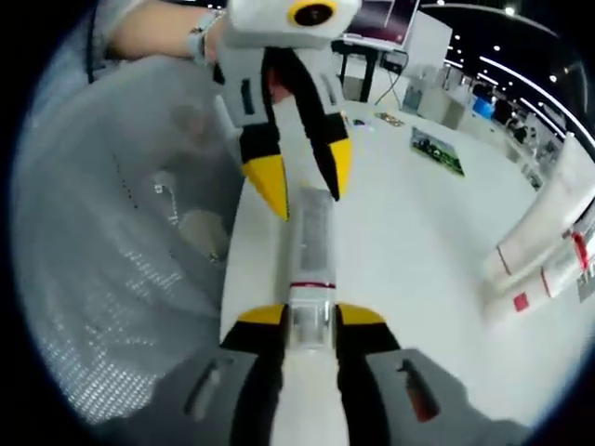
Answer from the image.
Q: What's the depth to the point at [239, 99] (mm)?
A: 99 millimeters
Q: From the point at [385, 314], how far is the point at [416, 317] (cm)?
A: 2.9 centimeters
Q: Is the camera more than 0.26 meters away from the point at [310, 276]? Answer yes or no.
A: no
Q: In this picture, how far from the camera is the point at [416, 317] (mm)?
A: 125 millimeters
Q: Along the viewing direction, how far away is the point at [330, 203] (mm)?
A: 152 millimeters
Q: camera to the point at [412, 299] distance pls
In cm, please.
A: 13.4 centimeters
